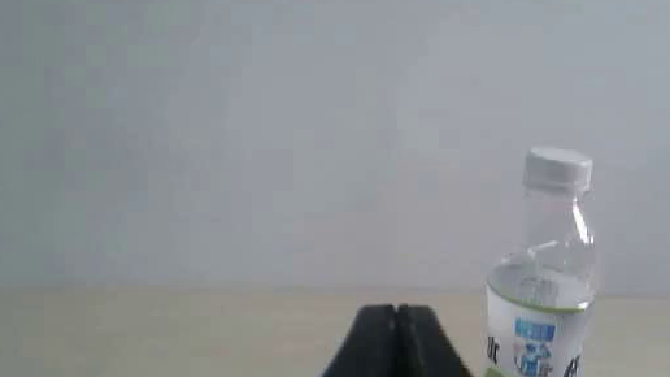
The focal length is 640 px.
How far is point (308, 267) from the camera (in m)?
0.681
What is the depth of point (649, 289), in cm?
71.9
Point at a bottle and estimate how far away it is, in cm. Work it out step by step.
Location: (539, 347)
Endpoints: (486, 296), (589, 311)
Size in pixels = √((589 − 486)² + (311 − 296)²) = 104 px
Real size ≈ 6.1 cm
Distance from the camera = focal length × real size / size in pixels = 640 × 6.1 / 104 = 37.5 cm
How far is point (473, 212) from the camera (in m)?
0.675
